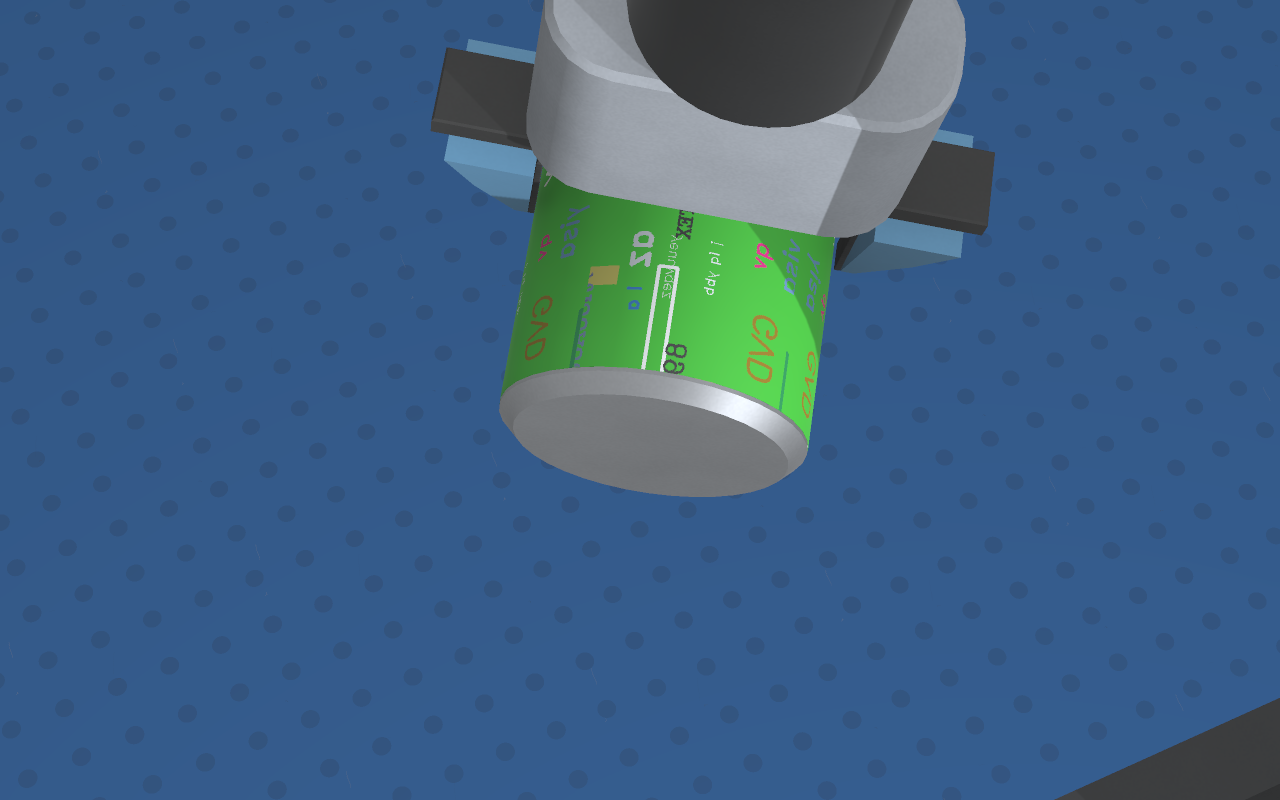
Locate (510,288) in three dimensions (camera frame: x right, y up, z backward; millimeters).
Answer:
(-99, 85, -1664)

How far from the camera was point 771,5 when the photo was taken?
0.382 metres

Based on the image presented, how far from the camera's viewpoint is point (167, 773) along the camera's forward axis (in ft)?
4.892

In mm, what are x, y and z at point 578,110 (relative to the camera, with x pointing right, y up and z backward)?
(-12, 59, -443)

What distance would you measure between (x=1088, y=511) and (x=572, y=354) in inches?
45.31

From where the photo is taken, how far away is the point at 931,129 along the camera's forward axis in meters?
0.439

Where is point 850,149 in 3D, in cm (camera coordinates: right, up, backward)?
(4.2, 5.0, -43.9)

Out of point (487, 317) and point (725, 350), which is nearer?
point (725, 350)

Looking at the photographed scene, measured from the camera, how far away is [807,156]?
44.5 cm

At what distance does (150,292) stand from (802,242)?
121.8 centimetres

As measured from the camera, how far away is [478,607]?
154.8cm

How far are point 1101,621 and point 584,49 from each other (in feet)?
3.915

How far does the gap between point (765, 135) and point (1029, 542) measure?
117.6cm

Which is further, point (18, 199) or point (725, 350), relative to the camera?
point (18, 199)

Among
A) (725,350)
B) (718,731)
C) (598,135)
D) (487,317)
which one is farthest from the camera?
(487,317)

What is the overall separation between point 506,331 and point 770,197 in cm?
119.0

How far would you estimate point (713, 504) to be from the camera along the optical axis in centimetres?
158.6

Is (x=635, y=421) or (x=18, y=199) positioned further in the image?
(x=18, y=199)

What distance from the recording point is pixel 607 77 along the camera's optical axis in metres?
0.428

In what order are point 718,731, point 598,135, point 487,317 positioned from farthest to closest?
point 487,317, point 718,731, point 598,135

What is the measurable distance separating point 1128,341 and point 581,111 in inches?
49.88

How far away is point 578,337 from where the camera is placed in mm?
493

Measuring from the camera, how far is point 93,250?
1.674 m
